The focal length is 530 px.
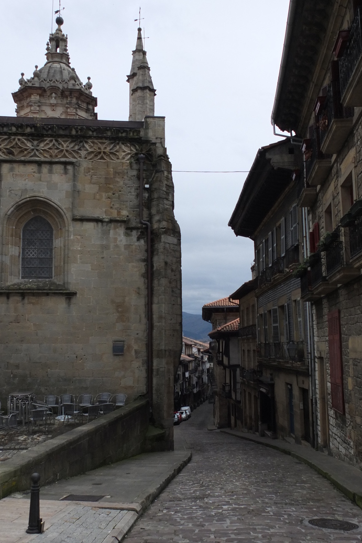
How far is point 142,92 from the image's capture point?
59.5 ft

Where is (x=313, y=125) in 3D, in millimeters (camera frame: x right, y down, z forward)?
(3746, -4119, 15046)

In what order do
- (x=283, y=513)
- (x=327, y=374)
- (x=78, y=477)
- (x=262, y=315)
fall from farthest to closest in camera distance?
(x=262, y=315) → (x=327, y=374) → (x=78, y=477) → (x=283, y=513)

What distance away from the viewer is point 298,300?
755 inches

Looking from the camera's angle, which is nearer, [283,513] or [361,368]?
[283,513]

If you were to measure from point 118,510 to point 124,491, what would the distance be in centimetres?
131

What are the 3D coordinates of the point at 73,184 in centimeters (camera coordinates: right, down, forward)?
(-321, -261, 1593)

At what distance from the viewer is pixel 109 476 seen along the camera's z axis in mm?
9570

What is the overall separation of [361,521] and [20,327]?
11.2 m

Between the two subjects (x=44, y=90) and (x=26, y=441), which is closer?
(x=26, y=441)

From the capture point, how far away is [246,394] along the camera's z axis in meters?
32.5

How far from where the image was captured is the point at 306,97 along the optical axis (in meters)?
15.7

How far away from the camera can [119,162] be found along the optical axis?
53.5 feet

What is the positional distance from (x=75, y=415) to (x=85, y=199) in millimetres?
6350

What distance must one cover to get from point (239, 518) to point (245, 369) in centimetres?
2645

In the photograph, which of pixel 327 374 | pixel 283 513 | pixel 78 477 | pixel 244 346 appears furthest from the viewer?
pixel 244 346

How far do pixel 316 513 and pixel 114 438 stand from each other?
19.1 feet

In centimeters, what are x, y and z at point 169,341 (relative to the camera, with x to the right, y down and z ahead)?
(-34, 208, 1566)

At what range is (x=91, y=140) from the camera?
640 inches

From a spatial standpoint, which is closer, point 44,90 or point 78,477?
point 78,477

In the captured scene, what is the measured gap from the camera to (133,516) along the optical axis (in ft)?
21.6

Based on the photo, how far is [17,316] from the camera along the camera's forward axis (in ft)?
50.1

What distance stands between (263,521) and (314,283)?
8.20 metres
